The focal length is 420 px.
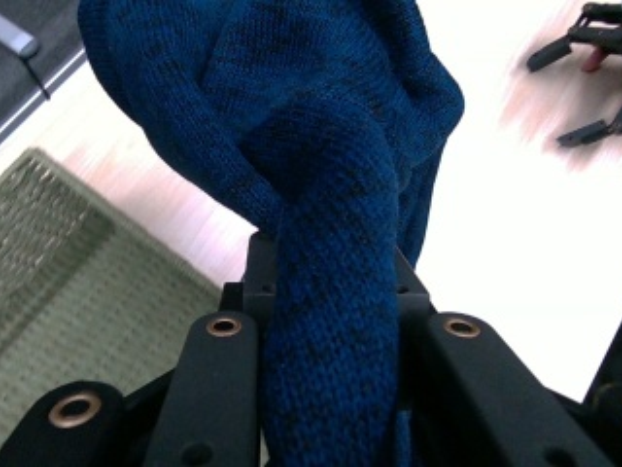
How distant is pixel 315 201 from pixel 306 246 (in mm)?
10

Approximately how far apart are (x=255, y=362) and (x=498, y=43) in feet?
1.734

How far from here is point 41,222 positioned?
35.3 cm

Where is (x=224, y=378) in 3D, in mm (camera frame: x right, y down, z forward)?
(-13, 21, 61)

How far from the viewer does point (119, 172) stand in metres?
0.426

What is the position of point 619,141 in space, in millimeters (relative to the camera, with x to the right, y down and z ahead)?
(314, -94, 453)

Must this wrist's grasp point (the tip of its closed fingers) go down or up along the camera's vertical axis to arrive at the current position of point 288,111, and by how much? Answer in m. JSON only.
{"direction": "up", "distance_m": 0.035}

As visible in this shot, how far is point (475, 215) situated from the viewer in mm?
425

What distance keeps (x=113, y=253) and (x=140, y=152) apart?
0.369 ft

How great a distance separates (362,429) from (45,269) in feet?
1.355

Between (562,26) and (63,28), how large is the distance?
1.400 m

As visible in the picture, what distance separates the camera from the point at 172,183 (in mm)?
423

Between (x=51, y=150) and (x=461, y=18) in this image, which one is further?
(x=461, y=18)

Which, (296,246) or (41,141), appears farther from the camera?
(41,141)

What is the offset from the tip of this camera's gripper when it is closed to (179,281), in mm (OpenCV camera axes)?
(-124, 37, 273)

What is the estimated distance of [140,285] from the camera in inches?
15.14

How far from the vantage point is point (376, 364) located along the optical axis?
0.071 m

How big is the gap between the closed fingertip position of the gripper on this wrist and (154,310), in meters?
0.308

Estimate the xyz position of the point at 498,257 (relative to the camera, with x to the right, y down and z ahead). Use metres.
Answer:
(0.177, 0.023, 0.414)

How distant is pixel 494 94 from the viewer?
1.532 feet

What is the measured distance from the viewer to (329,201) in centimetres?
8.5

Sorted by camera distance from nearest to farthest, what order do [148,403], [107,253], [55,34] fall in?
[148,403]
[107,253]
[55,34]

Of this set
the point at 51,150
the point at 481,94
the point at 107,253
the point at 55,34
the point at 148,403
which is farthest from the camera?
the point at 55,34

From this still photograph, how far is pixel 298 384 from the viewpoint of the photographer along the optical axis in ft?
0.223

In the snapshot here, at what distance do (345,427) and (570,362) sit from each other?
40.2 centimetres

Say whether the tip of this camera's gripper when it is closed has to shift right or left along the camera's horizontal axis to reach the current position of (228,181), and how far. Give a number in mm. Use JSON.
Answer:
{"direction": "left", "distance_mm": 20}

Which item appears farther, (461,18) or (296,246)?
(461,18)
